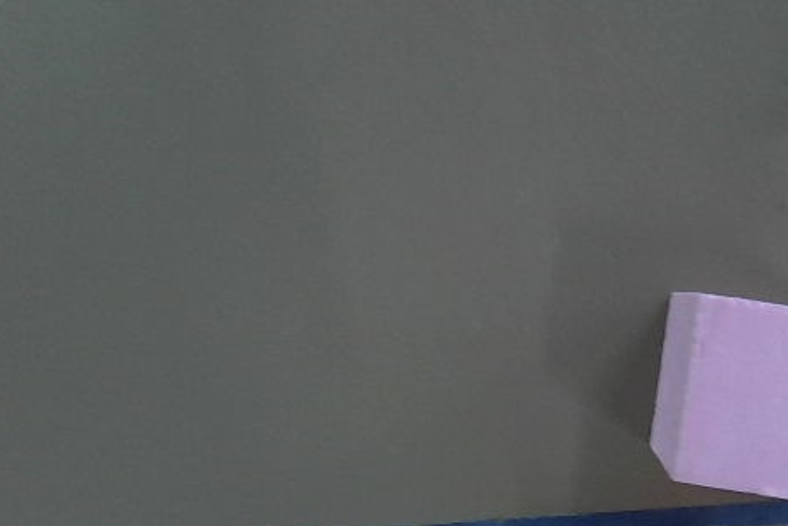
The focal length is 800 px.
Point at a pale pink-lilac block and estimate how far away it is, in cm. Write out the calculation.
Pixel: (771, 406)
Endpoints: (757, 493), (786, 306)
Span in pixels = sqrt((786 - 757)**2 + (493 - 306)**2) = 189 px
Real span ~ 5.9 cm
Distance = focal length * real span / span in pixels = 800 * 5.9 / 189 = 25.0 cm
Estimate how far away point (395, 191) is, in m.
0.307
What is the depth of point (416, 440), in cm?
31.6
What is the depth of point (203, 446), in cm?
31.9
